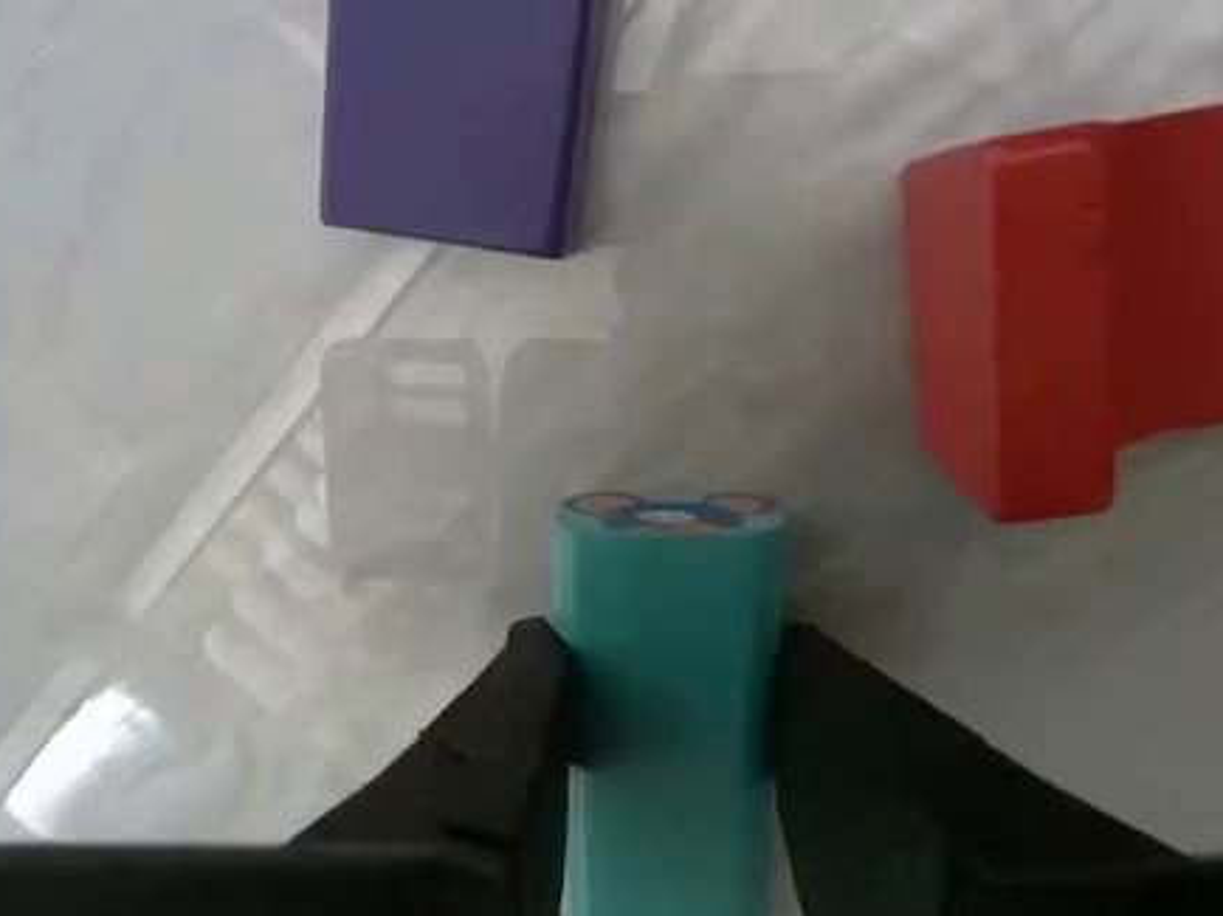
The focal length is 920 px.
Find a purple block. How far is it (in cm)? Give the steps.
Pixel: (457, 83)
Edges: (325, 116), (587, 129)
Size in the image = sqrt((587 - 325)**2 + (129 - 116)**2) = 262 px
Physical size ~ 2.5 cm
Distance = focal length * physical size / size in the image = 920 * 2.5 / 262 = 8.8 cm
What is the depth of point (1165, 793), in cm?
10.8
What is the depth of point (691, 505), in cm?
10.2
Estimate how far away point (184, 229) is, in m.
0.105
